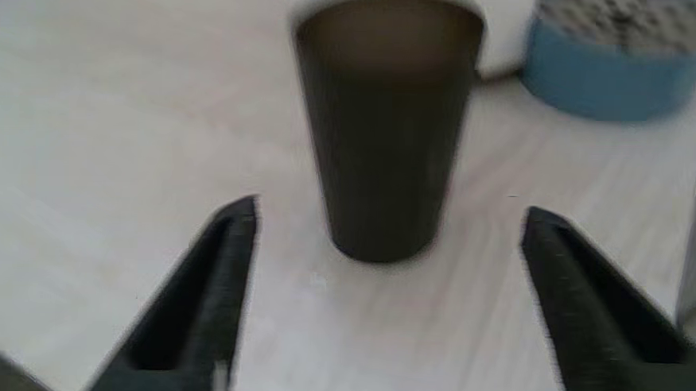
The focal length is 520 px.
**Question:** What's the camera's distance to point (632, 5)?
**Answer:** Roughly 38.8 cm.

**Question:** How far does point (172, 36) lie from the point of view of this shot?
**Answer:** I'd say 54.8 cm.

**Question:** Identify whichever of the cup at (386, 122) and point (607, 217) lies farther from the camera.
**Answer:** Point (607, 217) sits farther back.

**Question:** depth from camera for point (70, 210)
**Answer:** The camera is 35.3 cm from point (70, 210).

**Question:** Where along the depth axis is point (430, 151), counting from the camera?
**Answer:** 24.0 cm from the camera.

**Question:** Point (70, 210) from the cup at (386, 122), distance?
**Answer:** The distance is about 24.8 cm.

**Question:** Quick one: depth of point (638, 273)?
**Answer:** Approximately 28.4 cm.

